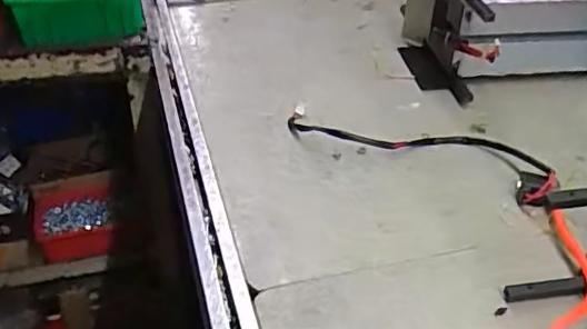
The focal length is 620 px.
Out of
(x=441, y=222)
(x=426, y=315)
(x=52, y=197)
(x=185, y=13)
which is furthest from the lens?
(x=52, y=197)

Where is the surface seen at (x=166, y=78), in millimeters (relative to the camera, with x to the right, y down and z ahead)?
(-167, -113, 812)

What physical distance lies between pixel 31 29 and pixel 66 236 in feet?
1.25

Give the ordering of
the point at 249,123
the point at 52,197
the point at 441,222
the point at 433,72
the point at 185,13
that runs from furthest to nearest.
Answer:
the point at 52,197, the point at 185,13, the point at 433,72, the point at 249,123, the point at 441,222

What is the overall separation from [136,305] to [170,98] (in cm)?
61.2

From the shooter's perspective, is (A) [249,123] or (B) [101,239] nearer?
(A) [249,123]

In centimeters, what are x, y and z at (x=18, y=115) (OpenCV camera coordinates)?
(-52.8, -9.5, 118.7)

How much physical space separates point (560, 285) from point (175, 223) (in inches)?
25.90

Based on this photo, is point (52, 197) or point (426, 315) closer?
point (426, 315)

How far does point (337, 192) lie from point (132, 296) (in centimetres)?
71.0

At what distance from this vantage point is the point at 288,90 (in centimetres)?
79.4

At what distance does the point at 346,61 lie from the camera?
0.86m

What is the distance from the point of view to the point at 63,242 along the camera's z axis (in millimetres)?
1065

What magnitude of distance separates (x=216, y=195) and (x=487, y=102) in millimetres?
411

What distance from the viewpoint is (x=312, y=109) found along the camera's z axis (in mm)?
765

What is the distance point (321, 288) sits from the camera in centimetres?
56.5

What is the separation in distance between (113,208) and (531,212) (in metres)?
0.77

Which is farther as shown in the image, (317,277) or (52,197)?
(52,197)

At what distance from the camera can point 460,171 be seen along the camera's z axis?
0.71m

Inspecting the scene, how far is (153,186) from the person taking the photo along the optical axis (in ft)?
3.52

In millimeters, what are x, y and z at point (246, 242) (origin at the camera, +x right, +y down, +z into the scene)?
(-47, 78, 612)

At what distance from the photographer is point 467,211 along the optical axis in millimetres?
655

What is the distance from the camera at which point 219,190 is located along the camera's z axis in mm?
656
